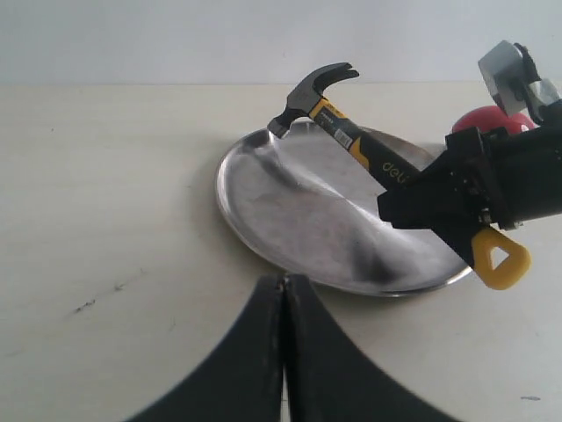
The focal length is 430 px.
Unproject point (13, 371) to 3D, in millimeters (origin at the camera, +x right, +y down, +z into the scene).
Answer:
(-159, 108, 261)

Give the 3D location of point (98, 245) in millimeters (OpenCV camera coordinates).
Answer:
(-145, 43, 348)

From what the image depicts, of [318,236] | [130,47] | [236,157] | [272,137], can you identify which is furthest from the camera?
[130,47]

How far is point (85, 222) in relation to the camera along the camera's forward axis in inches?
14.42

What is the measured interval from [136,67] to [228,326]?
1.309 feet

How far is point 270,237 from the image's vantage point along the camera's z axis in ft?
1.224

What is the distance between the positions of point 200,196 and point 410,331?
218 mm

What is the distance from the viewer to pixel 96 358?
27.3 cm

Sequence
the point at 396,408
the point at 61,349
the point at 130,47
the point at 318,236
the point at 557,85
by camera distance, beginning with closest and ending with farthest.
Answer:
the point at 396,408
the point at 61,349
the point at 318,236
the point at 130,47
the point at 557,85

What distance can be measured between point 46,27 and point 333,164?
1.218 ft

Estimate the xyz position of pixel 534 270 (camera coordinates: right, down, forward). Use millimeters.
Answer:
(223, 69, 382)

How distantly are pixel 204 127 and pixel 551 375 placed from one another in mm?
405

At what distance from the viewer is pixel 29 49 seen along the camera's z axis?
1.715 ft

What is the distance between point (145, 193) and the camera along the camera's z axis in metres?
0.405

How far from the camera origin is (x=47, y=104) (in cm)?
51.5

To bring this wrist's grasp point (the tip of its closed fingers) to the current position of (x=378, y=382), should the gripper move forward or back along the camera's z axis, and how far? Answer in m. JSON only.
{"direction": "back", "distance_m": 0.051}

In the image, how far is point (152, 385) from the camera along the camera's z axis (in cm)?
26.4

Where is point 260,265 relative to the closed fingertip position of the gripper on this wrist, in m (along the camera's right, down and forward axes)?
(-0.017, 0.028, 0.230)

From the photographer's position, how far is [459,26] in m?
0.650

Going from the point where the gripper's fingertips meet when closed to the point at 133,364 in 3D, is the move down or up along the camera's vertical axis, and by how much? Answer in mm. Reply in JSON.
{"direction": "down", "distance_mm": 76}

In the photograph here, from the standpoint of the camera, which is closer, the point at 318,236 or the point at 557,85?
the point at 318,236

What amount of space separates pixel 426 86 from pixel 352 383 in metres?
0.685

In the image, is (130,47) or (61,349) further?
(130,47)

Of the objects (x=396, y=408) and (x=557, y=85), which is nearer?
(x=396, y=408)

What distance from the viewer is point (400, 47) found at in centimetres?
64.8

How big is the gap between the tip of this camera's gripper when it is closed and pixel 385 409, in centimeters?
6.1

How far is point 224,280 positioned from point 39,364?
12.9 centimetres
